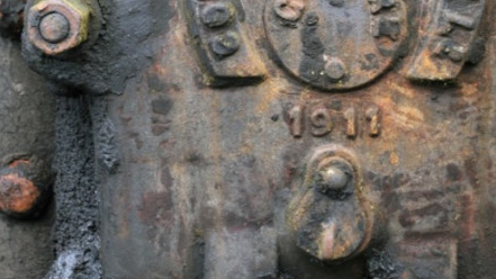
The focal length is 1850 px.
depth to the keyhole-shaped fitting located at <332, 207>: 37 inches
